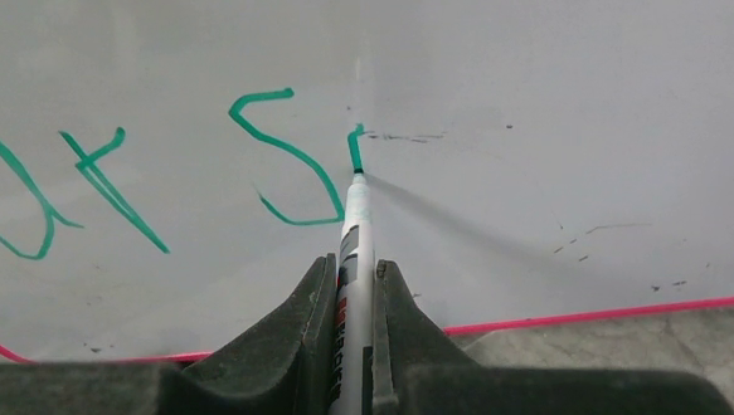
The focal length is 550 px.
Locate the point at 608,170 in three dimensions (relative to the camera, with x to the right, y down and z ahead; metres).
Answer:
(0.088, -0.013, 0.195)

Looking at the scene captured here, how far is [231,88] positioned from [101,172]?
0.220ft

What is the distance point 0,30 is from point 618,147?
0.197 meters

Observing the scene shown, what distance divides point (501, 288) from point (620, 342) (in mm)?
82

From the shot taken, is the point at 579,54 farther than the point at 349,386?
Yes

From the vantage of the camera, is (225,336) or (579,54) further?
(225,336)

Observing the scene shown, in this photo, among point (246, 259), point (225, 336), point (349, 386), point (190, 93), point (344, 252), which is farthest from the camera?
point (225, 336)

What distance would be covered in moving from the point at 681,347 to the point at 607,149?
0.150 m

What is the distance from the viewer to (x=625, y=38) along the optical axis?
154mm

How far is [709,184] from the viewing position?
19.9 cm

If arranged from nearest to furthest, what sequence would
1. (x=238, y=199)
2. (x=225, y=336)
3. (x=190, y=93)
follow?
(x=190, y=93)
(x=238, y=199)
(x=225, y=336)

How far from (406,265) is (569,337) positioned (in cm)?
11.1

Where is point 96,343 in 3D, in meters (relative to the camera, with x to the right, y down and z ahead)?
(-0.145, 0.073, 0.296)

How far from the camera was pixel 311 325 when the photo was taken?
0.324ft

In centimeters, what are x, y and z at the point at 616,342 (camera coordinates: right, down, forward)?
(13.1, 7.1, 28.2)

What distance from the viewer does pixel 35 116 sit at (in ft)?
0.593

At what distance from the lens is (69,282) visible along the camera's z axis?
25.5cm

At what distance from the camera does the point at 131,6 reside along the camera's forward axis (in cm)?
15.0

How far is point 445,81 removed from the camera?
0.549ft

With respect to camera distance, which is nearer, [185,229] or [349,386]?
[349,386]

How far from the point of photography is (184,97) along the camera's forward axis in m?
0.174

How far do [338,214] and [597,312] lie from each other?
0.144 metres

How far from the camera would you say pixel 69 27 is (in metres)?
0.155
